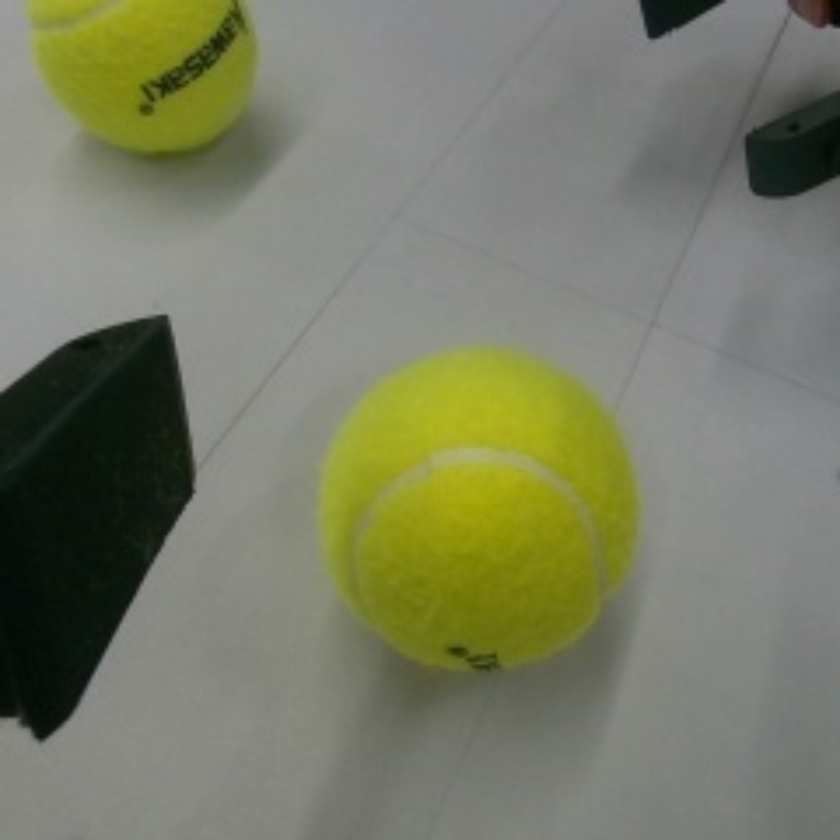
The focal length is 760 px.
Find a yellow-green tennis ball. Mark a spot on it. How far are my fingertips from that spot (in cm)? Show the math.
Where the fingertips would meet: at (501, 386), depth ≈ 10.8 cm
Yellow-green tennis ball: at (145, 61), depth ≈ 21.5 cm
Ahead = object depth - fingertip depth = 21.5 - 10.8 = 10.7 cm
Right of the fingertips ≈ -9.7 cm
Down from the fingertips ≈ -9.8 cm
Straight-line distance = √(ahead² + right² + down²) = √(10.7² + (-9.7)² + (-9.8)²) = 17.5 cm
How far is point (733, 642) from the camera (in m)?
0.186
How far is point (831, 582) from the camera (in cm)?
19.8
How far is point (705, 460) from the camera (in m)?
0.215
